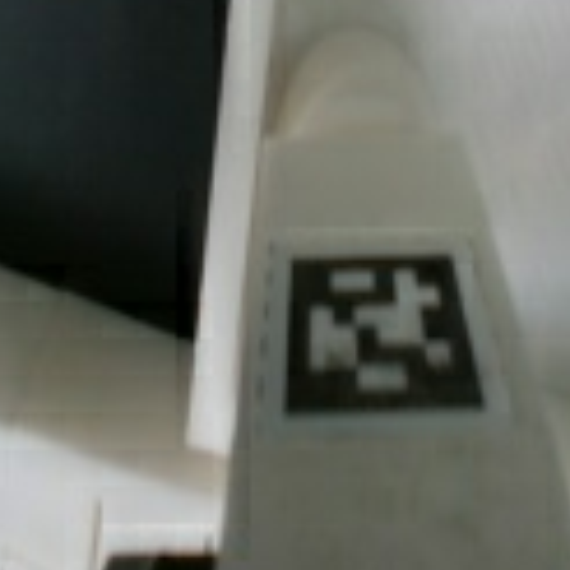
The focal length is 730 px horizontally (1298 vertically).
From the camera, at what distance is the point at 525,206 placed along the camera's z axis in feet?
0.480

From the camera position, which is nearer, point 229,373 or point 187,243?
point 229,373

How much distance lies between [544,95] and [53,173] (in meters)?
0.099

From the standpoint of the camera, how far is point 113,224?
0.505 feet

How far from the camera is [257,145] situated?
0.120 m

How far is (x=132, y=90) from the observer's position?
0.481ft

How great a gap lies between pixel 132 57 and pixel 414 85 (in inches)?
2.18

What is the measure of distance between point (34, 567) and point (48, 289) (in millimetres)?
33

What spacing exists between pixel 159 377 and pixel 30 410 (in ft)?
0.080

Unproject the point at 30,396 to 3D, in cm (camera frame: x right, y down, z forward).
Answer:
(-4.6, 1.1, 13.8)

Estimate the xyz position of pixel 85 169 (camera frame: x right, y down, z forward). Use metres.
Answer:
(-0.040, -0.013, 0.151)

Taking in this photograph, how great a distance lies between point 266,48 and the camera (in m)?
0.116

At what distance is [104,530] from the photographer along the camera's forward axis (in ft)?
0.447

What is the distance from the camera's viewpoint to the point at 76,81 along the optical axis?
147 mm

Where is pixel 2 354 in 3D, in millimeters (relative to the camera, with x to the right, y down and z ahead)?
(-53, 7, 142)

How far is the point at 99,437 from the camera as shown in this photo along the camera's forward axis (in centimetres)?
13.7

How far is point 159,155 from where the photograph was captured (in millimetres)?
150

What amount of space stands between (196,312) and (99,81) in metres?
0.034
